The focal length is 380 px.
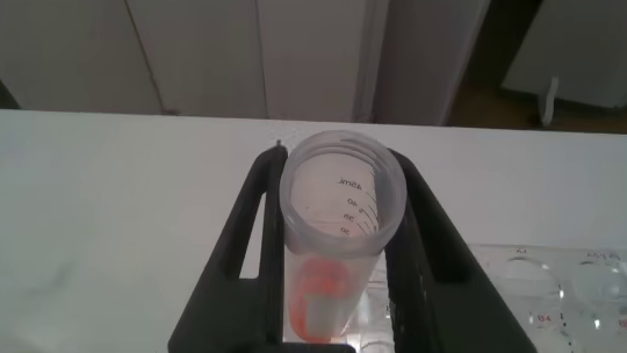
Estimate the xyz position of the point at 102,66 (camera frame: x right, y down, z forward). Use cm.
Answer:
(-67.2, -35.0, 117.2)

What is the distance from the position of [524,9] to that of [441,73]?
1210 mm

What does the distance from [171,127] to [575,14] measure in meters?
1.360

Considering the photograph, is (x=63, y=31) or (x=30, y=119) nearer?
(x=30, y=119)

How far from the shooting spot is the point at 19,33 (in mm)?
985

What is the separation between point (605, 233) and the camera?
297 millimetres

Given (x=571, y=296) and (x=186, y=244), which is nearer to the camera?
(x=571, y=296)

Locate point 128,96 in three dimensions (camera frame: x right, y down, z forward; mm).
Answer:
(-644, -276, 1284)

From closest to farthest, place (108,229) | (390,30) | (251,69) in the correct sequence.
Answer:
(108,229) < (390,30) < (251,69)

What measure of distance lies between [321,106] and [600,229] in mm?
847

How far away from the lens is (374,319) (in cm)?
22.1

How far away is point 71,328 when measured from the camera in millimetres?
236

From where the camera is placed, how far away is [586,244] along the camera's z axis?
29.1 centimetres

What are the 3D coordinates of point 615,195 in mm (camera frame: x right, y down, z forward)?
(252, 16, 321)

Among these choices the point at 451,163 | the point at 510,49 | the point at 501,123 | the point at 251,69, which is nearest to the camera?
the point at 451,163

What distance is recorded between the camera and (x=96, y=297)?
0.819 ft

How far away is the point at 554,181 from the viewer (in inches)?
12.91

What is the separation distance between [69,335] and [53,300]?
1.19 inches

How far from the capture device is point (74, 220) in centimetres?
28.8

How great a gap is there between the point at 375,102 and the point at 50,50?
992mm

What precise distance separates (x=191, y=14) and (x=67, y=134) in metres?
0.876

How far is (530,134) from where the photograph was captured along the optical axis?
1.192ft

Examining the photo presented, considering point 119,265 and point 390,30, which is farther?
point 390,30
